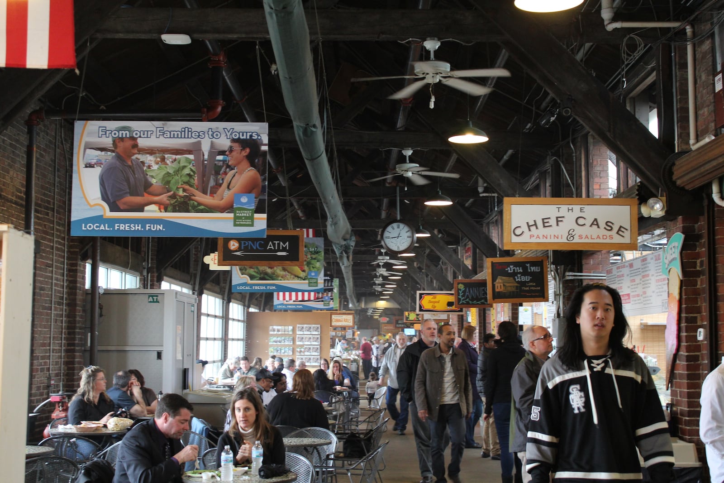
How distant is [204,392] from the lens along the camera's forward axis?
12930mm

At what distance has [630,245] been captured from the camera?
7.69 m

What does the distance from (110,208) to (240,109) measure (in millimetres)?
5825

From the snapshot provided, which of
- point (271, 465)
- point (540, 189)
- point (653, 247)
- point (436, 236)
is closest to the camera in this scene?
point (271, 465)

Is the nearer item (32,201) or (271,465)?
(271,465)

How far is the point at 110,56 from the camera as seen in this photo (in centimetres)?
1092

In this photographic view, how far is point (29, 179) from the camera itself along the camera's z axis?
10086 millimetres

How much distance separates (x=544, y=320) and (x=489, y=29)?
796cm

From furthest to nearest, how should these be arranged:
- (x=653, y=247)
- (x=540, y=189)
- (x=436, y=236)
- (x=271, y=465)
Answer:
(x=436, y=236) → (x=540, y=189) → (x=653, y=247) → (x=271, y=465)

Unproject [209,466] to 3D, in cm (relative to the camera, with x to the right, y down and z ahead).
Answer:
(-131, 193, 675)

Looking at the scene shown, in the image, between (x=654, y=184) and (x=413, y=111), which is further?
(x=413, y=111)

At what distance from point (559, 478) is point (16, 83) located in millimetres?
5564

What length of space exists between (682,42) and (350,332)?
48.5m

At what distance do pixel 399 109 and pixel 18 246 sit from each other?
10.7 metres

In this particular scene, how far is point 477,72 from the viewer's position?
25.8ft

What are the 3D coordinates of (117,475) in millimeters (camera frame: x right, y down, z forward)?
(-1570, 1505, 5055)

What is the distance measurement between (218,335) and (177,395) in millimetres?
20458

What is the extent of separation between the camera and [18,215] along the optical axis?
32.9 feet

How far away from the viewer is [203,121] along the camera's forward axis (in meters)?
9.83

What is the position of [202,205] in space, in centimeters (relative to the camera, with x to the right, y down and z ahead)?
(-182, -41, 899)

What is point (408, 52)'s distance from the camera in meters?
11.6

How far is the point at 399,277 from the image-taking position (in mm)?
37062

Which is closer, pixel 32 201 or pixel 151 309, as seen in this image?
pixel 32 201
